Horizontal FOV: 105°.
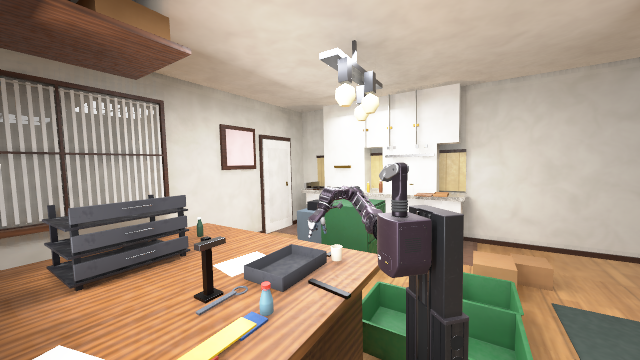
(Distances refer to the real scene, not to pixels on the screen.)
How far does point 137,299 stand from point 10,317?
0.487m

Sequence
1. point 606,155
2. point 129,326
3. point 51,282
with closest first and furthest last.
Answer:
point 129,326 → point 51,282 → point 606,155

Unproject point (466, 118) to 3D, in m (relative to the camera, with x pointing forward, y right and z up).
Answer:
(4.551, 2.711, 1.138)

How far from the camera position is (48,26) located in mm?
1684

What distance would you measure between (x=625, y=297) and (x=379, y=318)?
9.055 ft

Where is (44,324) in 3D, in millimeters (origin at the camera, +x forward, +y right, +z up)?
(1036, -1161, -609)

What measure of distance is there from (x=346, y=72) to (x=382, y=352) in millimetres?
2387

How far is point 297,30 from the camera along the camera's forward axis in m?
2.537

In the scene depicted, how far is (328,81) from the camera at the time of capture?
4125 mm

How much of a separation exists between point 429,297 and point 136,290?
1456 millimetres

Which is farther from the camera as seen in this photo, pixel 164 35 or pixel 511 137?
pixel 511 137

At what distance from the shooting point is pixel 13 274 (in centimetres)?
154.3

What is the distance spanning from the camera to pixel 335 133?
18.230ft

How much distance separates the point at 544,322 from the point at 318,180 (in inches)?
187.81

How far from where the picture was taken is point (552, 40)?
2.871 m

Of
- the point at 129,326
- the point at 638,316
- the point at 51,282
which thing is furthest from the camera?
the point at 638,316

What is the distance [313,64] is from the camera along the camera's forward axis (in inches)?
134.23

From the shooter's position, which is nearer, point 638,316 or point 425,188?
point 638,316

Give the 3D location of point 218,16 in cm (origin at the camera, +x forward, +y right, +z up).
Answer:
(227.1, -93.7, 151.0)

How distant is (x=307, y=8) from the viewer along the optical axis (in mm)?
2183

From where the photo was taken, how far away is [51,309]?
1146mm

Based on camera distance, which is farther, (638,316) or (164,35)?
(638,316)

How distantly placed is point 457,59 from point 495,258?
8.595ft
